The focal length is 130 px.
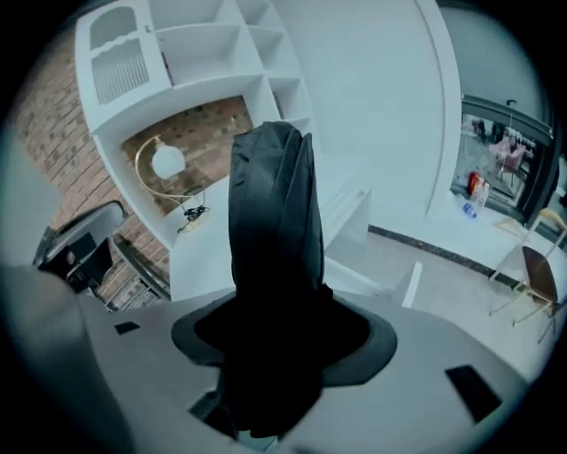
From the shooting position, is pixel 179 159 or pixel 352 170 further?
pixel 352 170

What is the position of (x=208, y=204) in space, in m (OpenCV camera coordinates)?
(-0.353, -0.100, 0.576)

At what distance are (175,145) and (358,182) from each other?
2.926 ft

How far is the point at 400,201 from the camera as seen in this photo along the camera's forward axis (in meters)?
0.725

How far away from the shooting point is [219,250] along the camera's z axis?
0.351m

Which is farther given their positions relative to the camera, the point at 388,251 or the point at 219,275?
the point at 388,251

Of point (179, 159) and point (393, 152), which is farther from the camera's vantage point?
point (393, 152)

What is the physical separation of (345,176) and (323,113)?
57.5 centimetres

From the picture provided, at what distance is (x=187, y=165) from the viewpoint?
1.938 ft

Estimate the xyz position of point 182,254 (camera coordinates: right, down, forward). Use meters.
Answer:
(-0.334, 0.096, 0.376)

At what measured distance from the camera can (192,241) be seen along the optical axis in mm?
419

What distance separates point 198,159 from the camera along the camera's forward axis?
61.7cm

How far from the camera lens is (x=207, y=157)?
65.0 centimetres

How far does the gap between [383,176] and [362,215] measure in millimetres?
302

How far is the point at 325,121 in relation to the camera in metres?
0.718

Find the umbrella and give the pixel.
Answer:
(275, 205)

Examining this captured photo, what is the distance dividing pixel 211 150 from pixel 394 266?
1476mm

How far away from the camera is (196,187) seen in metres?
0.652
